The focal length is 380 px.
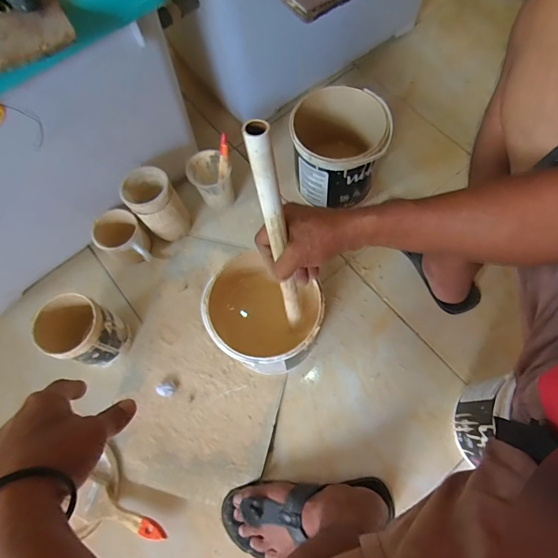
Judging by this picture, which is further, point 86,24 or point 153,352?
point 153,352

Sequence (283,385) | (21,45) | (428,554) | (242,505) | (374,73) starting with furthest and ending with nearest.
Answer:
(374,73) > (283,385) > (242,505) > (21,45) > (428,554)

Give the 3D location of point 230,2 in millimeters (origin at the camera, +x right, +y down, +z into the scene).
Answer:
(-82, -473, 648)

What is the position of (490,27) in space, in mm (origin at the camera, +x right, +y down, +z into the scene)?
(584, -696, 1022)

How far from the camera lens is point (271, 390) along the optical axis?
2.321 ft

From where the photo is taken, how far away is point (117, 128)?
72.4 cm

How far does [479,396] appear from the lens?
59.4cm

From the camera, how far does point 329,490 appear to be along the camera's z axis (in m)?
0.581

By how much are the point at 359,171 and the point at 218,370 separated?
459 mm

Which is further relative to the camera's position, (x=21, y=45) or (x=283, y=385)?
(x=283, y=385)

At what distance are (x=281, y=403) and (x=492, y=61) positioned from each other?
982 millimetres

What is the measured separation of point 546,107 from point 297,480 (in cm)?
64.2

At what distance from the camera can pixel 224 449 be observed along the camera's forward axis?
0.670 meters

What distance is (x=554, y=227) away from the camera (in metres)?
0.342

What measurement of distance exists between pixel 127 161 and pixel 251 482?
65.2cm

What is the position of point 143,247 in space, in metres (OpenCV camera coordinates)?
(-0.270, -0.063, 0.768)

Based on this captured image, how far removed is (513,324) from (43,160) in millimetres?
948

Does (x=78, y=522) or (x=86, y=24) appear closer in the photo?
(x=86, y=24)

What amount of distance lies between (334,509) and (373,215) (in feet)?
1.350

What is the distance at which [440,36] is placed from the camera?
38.47 inches

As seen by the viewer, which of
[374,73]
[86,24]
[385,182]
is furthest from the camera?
[374,73]

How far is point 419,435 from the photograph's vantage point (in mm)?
670

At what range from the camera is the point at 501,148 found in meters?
0.444
